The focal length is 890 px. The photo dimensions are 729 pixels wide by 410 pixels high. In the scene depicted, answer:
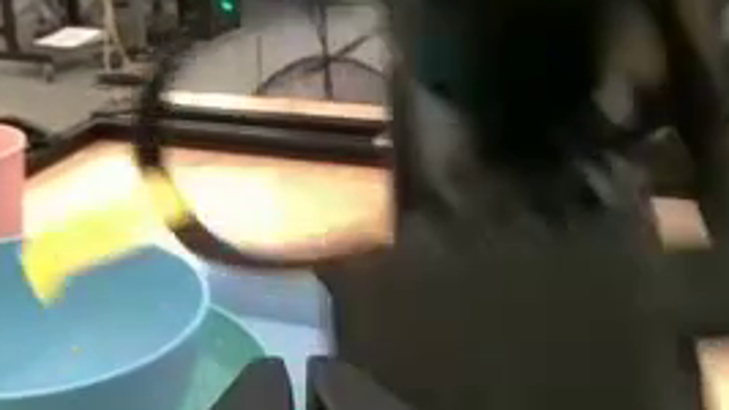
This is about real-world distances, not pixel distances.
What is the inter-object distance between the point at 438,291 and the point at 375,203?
538mm

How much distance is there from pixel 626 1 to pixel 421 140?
0.051 meters

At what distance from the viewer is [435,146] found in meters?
0.193

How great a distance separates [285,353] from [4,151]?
19.8 cm

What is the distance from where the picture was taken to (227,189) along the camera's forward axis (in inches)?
28.83

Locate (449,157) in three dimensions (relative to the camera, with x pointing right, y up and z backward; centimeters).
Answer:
(1.7, 1.0, -19.0)

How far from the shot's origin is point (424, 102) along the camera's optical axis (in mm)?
193

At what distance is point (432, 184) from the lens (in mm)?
190

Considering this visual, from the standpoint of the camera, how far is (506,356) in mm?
164

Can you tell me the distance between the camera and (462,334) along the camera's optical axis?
168mm

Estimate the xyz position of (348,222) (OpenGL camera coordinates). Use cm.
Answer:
(-1.5, -1.3, -67.1)

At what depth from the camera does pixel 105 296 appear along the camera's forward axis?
43.1cm

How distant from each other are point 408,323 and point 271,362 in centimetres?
7.0

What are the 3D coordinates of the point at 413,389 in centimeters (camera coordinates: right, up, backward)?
(0.8, -3.4, -16.7)

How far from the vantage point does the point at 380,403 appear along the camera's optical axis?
0.091 metres

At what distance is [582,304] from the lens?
165mm
